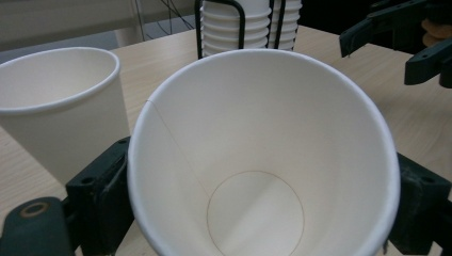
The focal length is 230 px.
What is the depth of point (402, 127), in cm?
28.1
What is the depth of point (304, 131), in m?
0.10
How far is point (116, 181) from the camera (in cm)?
6.8
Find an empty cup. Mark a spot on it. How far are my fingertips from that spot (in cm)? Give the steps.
Where the fingertips would meet: pixel (246, 141), depth ≈ 11.2 cm
Empty cup: pixel (261, 160), depth ≈ 13.6 cm
Ahead = object depth − fingertip depth = 13.6 − 11.2 = 2.4 cm
Right of the fingertips ≈ 1.1 cm
Down from the fingertips ≈ 1.3 cm
Straight-line distance = √(ahead² + right² + down²) = √(2.4² + 1.1² + 1.3²) = 2.9 cm
